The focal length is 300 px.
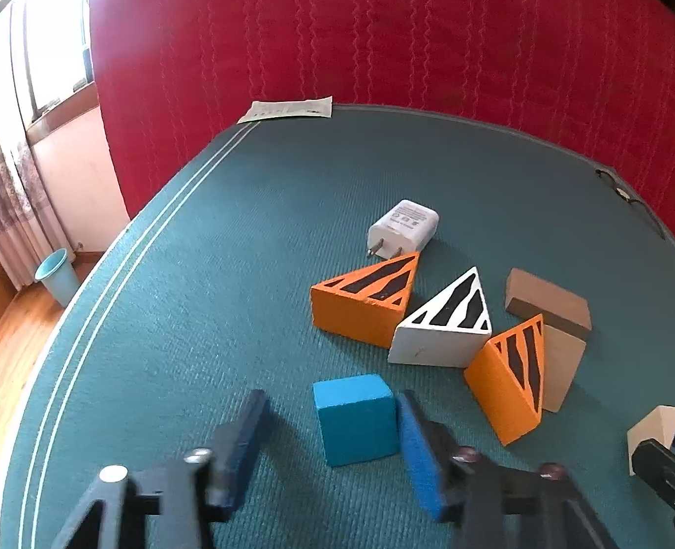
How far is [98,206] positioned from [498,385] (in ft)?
5.365

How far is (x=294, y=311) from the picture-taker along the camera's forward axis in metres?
0.156

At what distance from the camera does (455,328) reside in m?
0.113

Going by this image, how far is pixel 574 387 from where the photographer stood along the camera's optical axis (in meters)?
0.119

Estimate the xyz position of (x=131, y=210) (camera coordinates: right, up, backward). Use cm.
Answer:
(-57.6, 20.3, -70.4)

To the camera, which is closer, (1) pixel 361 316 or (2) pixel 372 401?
(2) pixel 372 401

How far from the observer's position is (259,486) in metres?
0.093

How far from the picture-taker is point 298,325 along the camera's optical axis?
150mm

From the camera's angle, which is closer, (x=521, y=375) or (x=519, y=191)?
(x=521, y=375)

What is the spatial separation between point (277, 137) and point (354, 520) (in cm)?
38.8

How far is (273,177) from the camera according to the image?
0.883 ft

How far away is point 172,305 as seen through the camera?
0.160m

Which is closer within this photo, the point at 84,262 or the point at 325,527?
the point at 325,527

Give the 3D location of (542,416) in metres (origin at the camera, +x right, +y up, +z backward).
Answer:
(0.100, -0.064, -0.110)

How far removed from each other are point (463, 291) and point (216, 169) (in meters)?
0.275

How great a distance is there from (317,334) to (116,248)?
7.50 inches

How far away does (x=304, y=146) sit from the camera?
1.072 ft
